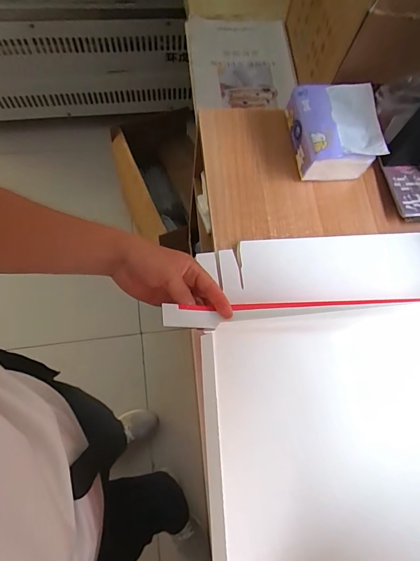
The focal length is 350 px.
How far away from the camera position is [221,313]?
0.400 metres

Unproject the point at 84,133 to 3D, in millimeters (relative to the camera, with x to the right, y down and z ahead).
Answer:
(-501, -586, 1404)

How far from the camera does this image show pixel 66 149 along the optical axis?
4.713 ft

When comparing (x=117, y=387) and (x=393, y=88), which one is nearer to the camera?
(x=393, y=88)

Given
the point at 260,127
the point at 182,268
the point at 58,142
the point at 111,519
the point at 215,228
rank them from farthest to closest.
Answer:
the point at 58,142 > the point at 111,519 > the point at 260,127 > the point at 215,228 > the point at 182,268

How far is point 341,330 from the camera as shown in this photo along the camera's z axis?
44.0 centimetres

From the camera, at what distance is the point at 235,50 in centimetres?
69.1

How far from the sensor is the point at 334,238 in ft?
1.667

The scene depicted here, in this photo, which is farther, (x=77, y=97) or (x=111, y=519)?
(x=77, y=97)

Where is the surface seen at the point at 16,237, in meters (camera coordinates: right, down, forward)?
(-0.184, -0.041, 0.336)

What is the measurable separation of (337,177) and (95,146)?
1.150 m

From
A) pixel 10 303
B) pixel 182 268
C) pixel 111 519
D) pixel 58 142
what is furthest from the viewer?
pixel 58 142

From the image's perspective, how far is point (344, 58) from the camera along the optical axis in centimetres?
51.8

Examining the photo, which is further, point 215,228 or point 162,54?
point 162,54

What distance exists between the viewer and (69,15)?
1.003 metres

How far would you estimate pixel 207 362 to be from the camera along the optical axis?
383 millimetres

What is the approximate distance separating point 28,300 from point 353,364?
1.079 meters

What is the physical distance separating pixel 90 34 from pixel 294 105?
0.873 metres

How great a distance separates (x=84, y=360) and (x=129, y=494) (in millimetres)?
452

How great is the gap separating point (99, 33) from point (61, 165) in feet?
1.838

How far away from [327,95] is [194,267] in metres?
0.353

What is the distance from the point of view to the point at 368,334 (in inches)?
17.55

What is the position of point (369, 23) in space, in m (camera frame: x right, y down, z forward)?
(0.208, -0.337, 0.462)
